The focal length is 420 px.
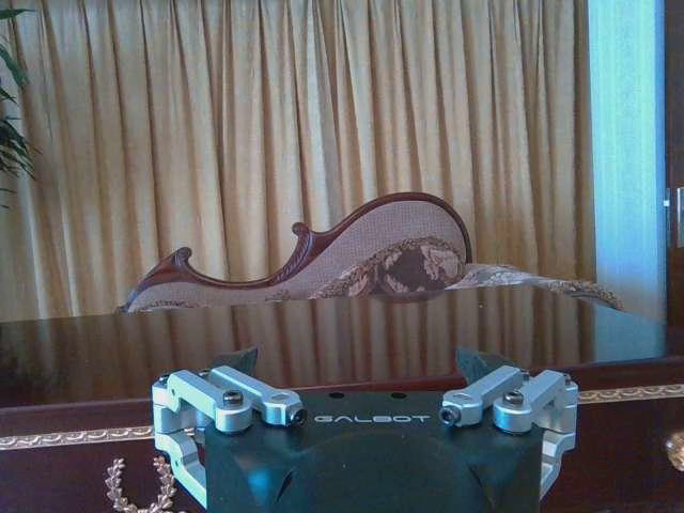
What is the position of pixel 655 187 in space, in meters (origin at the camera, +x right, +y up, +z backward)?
(1.332, 0.299, -1.737)

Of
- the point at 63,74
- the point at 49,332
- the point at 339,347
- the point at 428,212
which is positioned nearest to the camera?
the point at 339,347

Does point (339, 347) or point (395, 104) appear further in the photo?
point (395, 104)

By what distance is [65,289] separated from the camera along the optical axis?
249.2 centimetres

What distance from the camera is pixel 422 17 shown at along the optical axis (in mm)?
2486

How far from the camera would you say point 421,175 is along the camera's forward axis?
2564 mm

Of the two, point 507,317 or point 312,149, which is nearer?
point 507,317

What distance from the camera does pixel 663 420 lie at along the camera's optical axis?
40.9cm

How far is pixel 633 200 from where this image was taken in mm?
1876

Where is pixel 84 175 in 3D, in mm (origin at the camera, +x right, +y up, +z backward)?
(-1490, 491, -2450)

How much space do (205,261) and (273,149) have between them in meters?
0.786

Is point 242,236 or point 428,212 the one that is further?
point 242,236

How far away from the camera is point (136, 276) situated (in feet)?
8.228

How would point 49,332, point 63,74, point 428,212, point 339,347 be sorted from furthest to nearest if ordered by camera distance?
point 63,74, point 428,212, point 49,332, point 339,347

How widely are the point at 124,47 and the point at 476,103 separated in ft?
6.894

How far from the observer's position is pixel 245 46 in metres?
2.442

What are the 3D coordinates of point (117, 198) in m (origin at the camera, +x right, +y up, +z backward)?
(-1.309, 0.361, -2.471)

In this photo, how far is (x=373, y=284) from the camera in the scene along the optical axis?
1736 mm

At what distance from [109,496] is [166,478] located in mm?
61

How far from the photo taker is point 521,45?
248.1 centimetres

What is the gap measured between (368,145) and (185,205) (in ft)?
3.779

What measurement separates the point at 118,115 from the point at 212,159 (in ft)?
2.003

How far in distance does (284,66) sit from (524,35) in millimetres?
1451
